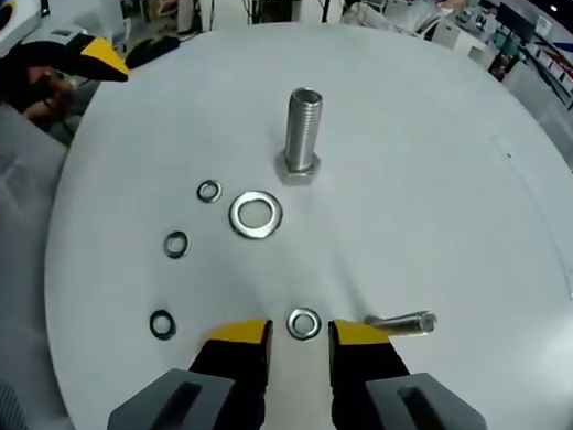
<question>is pixel <384, 294> behind the thin small upright bolt at pixel <403, 324> depth-wise
Answer yes or no.</question>
<answer>Yes</answer>
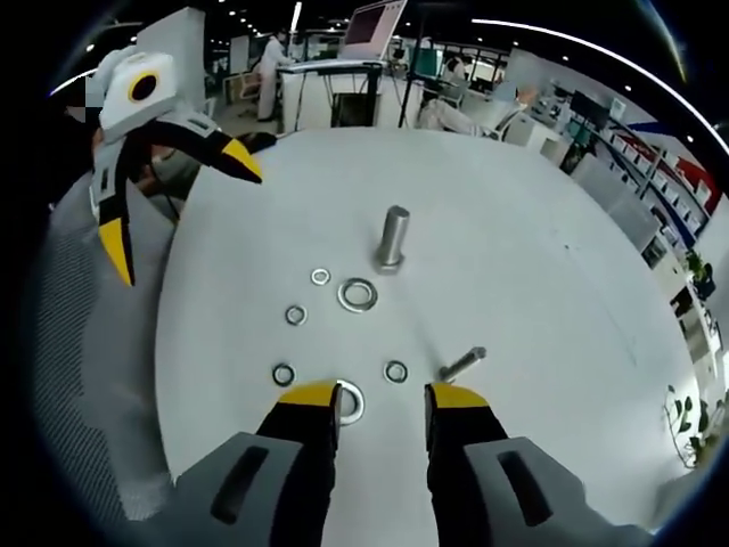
<question>is pixel <289, 174> behind pixel <190, 353> depth-wise
Answer yes or no.</question>
<answer>Yes</answer>
